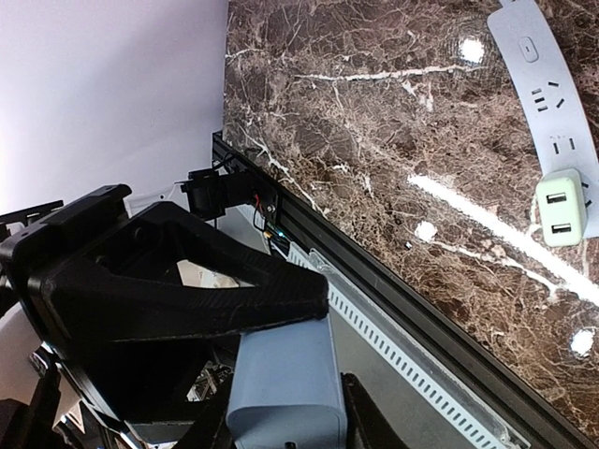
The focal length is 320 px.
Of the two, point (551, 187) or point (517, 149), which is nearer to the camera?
point (551, 187)

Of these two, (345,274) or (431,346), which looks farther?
(345,274)

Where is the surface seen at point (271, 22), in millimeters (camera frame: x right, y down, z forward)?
(-30, -318, 437)

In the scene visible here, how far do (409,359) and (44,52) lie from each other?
808mm

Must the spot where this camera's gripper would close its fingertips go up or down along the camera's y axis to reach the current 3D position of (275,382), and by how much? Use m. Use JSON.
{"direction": "up", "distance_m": 0.017}

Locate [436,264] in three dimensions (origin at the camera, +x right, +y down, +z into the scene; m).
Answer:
(0.151, 0.041, 0.307)

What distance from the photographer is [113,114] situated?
0.59 meters

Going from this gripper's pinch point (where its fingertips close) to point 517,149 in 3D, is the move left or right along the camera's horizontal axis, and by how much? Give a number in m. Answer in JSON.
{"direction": "right", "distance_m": 0.182}

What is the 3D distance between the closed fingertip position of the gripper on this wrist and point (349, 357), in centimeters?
42.0

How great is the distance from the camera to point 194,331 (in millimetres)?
79

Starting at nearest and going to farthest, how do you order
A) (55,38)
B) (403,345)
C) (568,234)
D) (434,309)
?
(568,234) → (434,309) → (403,345) → (55,38)

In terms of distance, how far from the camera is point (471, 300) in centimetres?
27.7

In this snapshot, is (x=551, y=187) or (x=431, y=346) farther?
(x=431, y=346)

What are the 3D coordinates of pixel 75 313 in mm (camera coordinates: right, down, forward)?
(-62, 26, 76)

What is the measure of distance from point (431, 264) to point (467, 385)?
15.0 cm

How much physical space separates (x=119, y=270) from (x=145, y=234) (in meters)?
0.02

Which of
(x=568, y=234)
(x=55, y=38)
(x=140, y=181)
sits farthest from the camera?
(x=140, y=181)

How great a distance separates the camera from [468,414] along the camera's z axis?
290 millimetres

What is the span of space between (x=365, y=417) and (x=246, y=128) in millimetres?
579

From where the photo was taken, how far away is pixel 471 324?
281 millimetres

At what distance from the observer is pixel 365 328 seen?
0.42 metres

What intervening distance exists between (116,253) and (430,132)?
0.28 m

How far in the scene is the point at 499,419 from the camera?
25.4cm

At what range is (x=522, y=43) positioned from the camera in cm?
15.7

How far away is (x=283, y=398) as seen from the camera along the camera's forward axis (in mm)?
61

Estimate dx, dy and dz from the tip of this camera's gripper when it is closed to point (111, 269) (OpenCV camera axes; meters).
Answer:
(-0.064, -0.036, 0.008)

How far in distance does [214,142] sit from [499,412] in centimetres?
75.1
